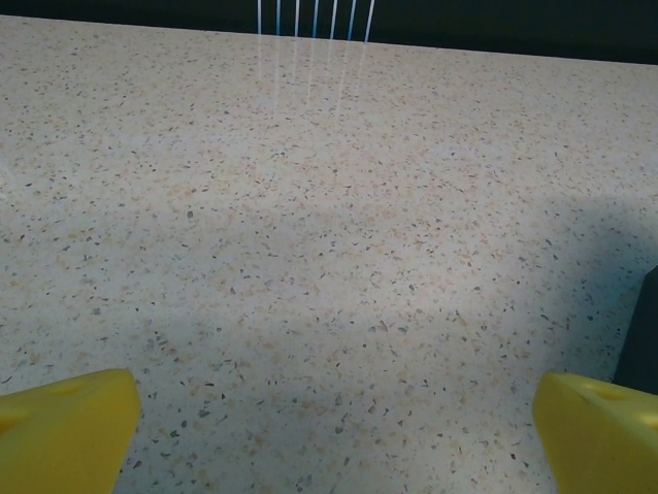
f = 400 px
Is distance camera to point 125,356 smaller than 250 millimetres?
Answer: Yes.
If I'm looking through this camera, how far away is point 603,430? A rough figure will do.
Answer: 71 millimetres.
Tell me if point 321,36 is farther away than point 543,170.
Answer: Yes.
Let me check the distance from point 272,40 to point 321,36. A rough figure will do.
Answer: 60 millimetres.
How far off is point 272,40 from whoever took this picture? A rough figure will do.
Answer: 381 millimetres.
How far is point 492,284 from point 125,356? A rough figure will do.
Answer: 182 millimetres.
